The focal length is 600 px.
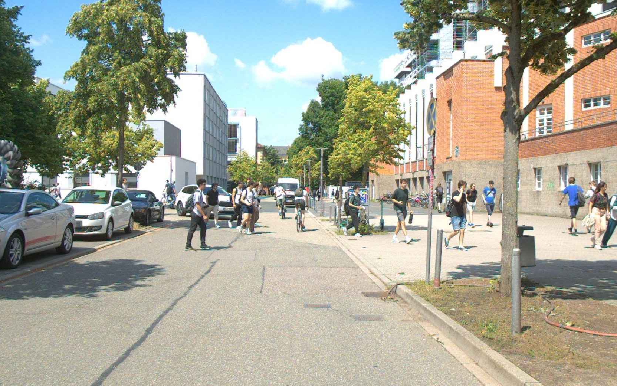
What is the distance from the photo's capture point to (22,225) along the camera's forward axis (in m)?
11.0

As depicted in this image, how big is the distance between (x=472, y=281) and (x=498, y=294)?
237cm

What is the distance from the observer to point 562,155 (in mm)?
29894

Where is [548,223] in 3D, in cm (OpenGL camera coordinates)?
(1008, -122, -2524)

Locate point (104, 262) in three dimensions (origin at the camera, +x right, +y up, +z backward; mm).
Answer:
(-4372, -1409, -12787)

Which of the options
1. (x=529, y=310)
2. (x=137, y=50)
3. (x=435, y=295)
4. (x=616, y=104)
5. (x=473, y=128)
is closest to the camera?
(x=529, y=310)

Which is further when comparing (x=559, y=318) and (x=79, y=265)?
(x=79, y=265)

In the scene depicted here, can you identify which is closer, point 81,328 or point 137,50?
point 81,328

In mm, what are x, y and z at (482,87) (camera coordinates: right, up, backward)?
(10690, 6173, -36962)

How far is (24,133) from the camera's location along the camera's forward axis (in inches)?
1114

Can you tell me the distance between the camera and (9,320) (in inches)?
278

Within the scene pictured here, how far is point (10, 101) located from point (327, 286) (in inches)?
944

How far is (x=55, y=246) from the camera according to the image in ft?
41.1

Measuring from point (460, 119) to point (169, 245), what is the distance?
82.2ft

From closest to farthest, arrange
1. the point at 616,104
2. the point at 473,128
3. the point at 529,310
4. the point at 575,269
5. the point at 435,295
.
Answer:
the point at 529,310 → the point at 435,295 → the point at 575,269 → the point at 616,104 → the point at 473,128

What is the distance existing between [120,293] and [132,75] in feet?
38.8

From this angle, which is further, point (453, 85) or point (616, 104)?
point (453, 85)

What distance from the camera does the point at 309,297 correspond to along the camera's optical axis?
9.14m

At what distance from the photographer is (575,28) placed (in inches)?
340

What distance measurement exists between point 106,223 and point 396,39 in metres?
10.6

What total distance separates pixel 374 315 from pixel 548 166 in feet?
86.9

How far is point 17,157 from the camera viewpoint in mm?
24649

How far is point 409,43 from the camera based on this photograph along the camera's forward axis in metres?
9.14
